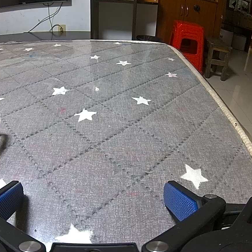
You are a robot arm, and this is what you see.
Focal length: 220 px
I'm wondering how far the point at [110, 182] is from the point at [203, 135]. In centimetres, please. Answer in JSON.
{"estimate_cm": 11.6}

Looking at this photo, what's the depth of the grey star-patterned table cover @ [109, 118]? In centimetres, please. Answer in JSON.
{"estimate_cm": 22.7}

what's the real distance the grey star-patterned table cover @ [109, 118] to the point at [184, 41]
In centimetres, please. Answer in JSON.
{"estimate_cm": 200.0}

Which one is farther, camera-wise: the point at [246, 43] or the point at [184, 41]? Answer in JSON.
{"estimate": "point at [246, 43]"}

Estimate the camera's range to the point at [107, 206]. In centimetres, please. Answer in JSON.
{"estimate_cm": 14.0}

